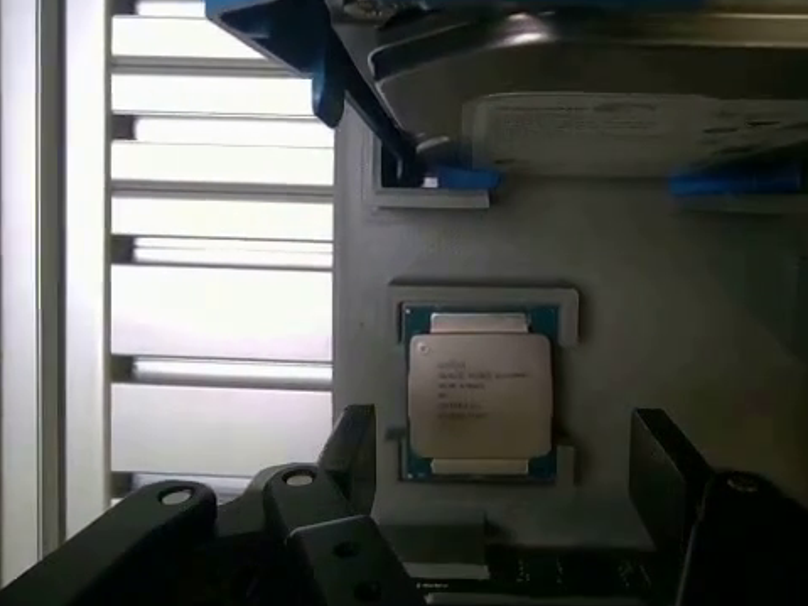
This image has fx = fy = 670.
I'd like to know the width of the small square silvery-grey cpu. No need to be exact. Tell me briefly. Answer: I'd say 4 cm.
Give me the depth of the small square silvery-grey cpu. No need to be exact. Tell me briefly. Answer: I'd say 20 cm.
